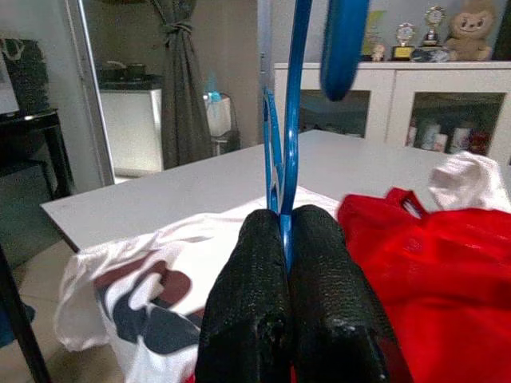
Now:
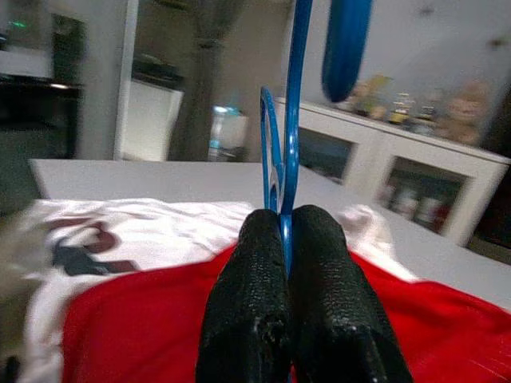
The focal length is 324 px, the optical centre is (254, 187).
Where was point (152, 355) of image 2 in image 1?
out of view
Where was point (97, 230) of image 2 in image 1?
[157, 276]
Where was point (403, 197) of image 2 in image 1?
[431, 135]
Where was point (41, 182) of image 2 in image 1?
[60, 230]
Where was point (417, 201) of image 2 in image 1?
[445, 135]
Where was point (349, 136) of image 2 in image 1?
[357, 85]
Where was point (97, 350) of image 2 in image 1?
out of view
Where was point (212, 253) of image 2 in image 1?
hidden
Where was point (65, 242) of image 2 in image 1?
[129, 304]
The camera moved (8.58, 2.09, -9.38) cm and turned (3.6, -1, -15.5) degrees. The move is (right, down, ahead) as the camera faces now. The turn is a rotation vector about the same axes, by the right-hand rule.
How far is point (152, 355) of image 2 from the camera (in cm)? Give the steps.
Match in image 1: out of view, so can't triangulate
Depth by eye ≈ 23.4 cm
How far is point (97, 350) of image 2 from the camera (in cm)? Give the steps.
Match in image 1: out of view, so can't triangulate
Depth by eye ≈ 23.7 cm
